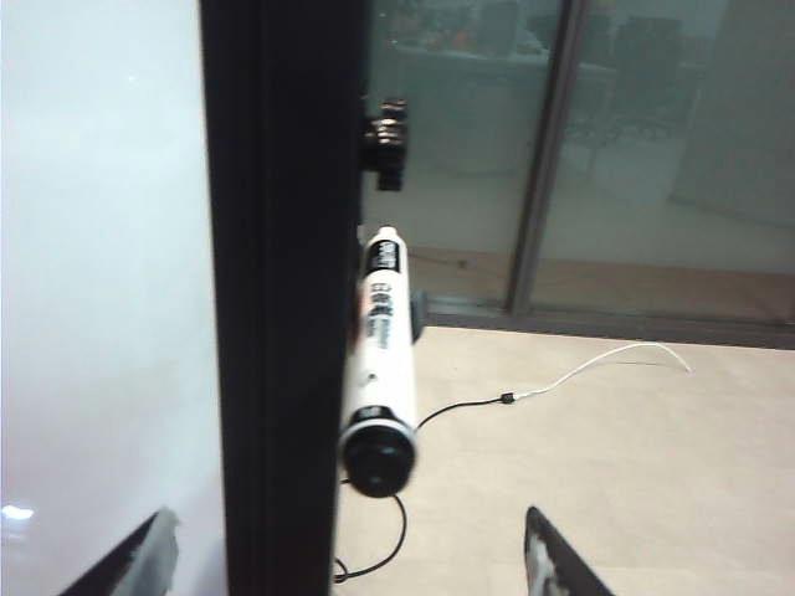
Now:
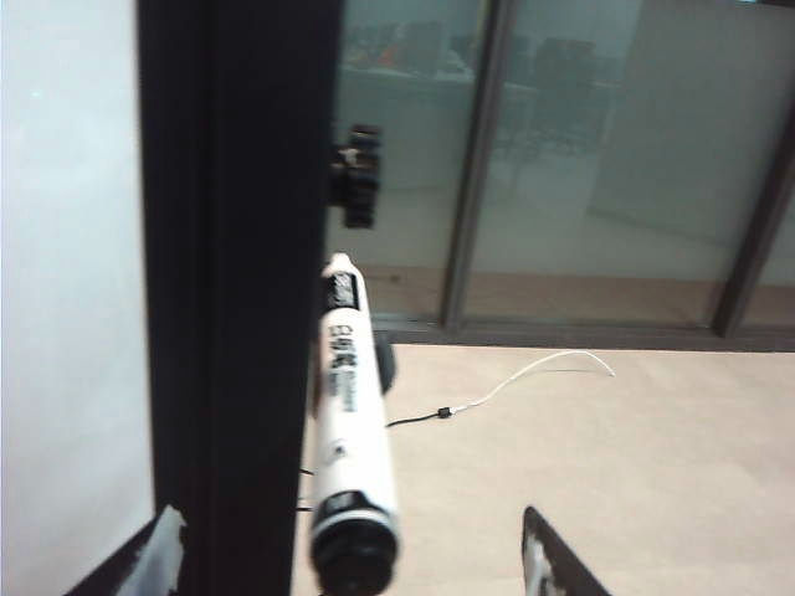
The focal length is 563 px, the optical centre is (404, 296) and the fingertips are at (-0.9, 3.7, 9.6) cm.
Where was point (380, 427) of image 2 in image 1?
[409, 364]
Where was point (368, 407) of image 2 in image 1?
[399, 348]
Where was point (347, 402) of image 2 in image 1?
[381, 342]
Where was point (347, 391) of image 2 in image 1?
[382, 334]
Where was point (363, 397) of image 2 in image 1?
[395, 340]
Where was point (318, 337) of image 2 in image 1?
[358, 287]
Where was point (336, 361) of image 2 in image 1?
[374, 311]
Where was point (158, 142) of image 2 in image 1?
[220, 116]
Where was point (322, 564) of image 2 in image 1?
[351, 458]
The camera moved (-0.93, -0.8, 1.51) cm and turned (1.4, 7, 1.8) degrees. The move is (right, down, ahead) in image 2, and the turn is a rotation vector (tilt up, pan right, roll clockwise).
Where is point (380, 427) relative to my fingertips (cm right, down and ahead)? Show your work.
Match in image 1: (409, 364)
Lens distortion: small
Corrected for the turn = (409, 364) rotated by (-1.4, -7, -1.8) degrees = (342, 379)
Disparity in y = 379 - 427 = -48 px
Pixels from centre = 379 - 296 = 83 px
Depth = (focal length * move down - pixels from centre * move ahead) / disparity = (563 * (-0.8) - 83 * 1.51) / (-48) = (-450.4 - 125.33) / (-48) = -575.73 / (-48) = 12.0 cm
Right of the camera = (x - centre x) * depth / focal length = (380 - 404) * 12.0 / 563 = -0.5 cm
Down from the camera = (y - centre y) * depth / focal length = (427 - 296) * 12.0 / 563 = 2.8 cm
Offset = (right, down, depth) - fingertips = (-0.5, 2.8, 12.0) - (-0.9, 3.7, 9.6) = (0.4, -0.9, 2.4) cm
If I closed now, would that point be between the fingertips? no
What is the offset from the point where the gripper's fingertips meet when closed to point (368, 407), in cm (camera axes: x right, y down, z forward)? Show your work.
Match in image 1: (399, 348)
Lens distortion: small
Corrected for the turn = (399, 348) rotated by (-1.4, -7, -1.8) degrees = (332, 364)
Disparity in y = 364 - 407 = -43 px
Pixels from centre = 364 - 296 = 68 px
Depth = (focal length * move down - pixels from centre * move ahead) / disparity = (563 * (-0.8) - 68 * 1.51) / (-43) = (-450.4 - 102.68) / (-43) = -553.08 / (-43) = 12.9 cm
Right of the camera = (x - centre x) * depth / focal length = (368 - 404) * 12.9 / 563 = -0.8 cm
Down from the camera = (y - centre y) * depth / focal length = (407 - 296) * 12.9 / 563 = 2.5 cm
Offset = (right, down, depth) - fingertips = (-0.8, 2.5, 12.9) - (-0.9, 3.7, 9.6) = (0.1, -1.2, 3.3) cm
If I closed now, would that point be between the fingertips? no
